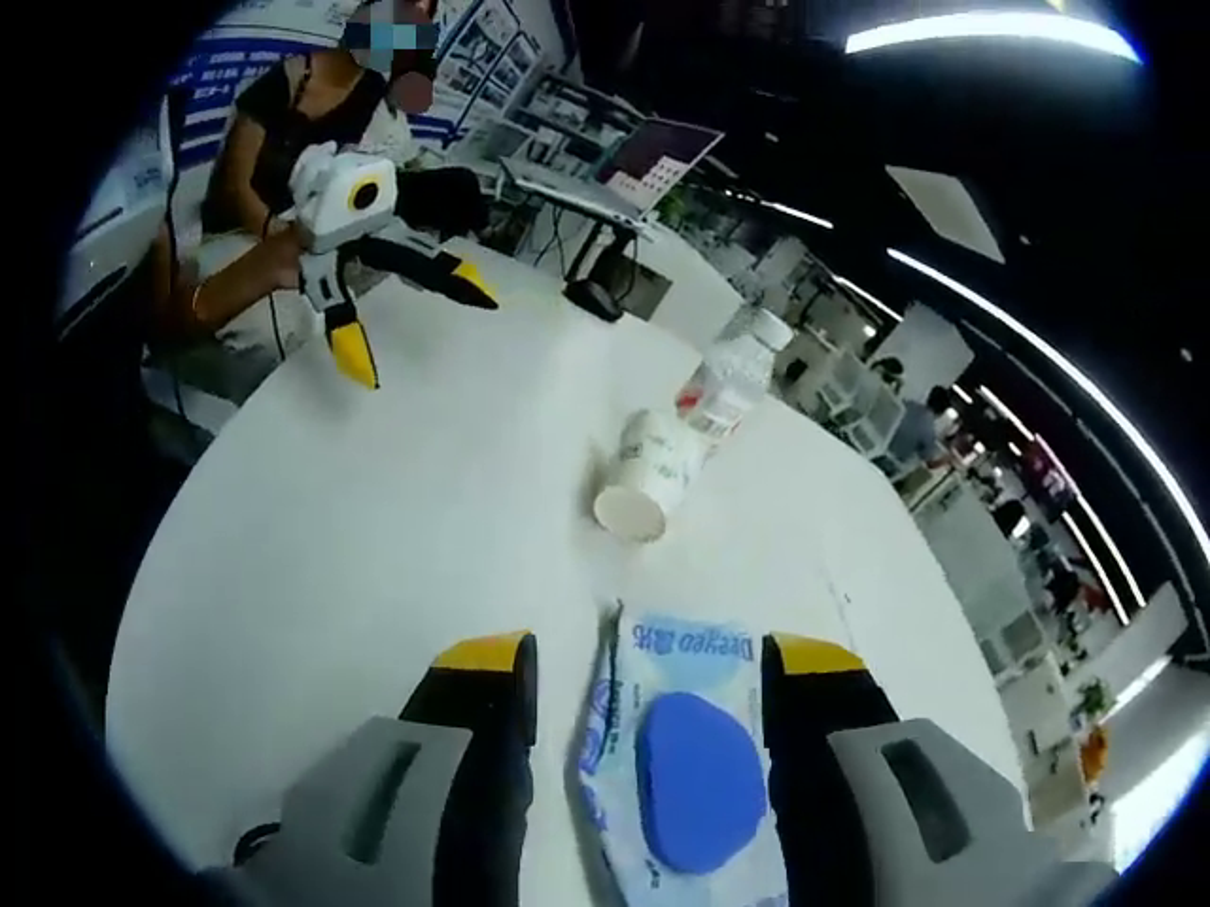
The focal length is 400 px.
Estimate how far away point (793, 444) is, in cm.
69.2
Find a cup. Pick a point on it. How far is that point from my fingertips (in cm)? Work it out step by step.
Where the fingertips would meet: pixel (677, 624), depth ≈ 12.8 cm
Cup: pixel (662, 454), depth ≈ 28.6 cm
Ahead = object depth - fingertip depth = 28.6 - 12.8 = 15.8 cm
Right of the fingertips ≈ 0.2 cm
Down from the fingertips ≈ -6.0 cm
Distance = √(ahead² + right² + down²) = √(15.8² + 0.2² + (-6.0)²) = 16.9 cm
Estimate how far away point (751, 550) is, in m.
0.388
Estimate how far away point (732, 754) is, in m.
0.188
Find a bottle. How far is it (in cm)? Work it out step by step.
Position in the image: (732, 376)
Edges: (708, 352), (763, 395)
Span in the image = √((763 - 708)² + (395 - 352)²) = 70 px
True span ≈ 5.8 cm
Depth = focal length · true span / span in the image = 400 · 5.8 / 70 = 33.1 cm
